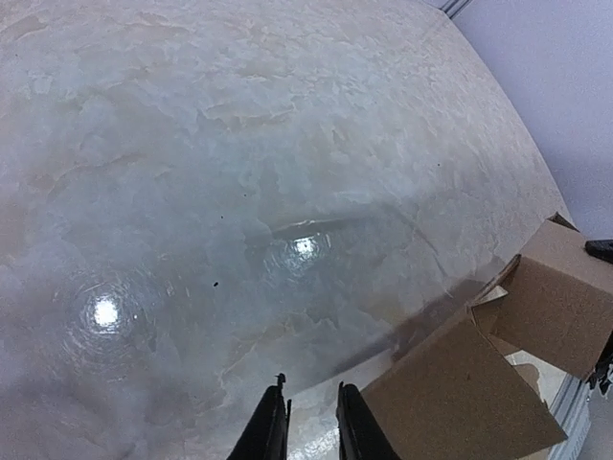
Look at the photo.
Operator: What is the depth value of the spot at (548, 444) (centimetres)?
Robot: I'd say 8.5 centimetres.
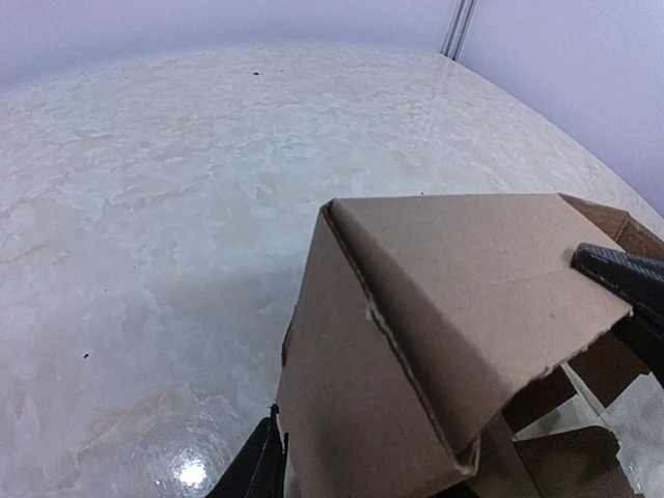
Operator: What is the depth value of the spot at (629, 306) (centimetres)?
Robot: I'd say 6.9 centimetres.
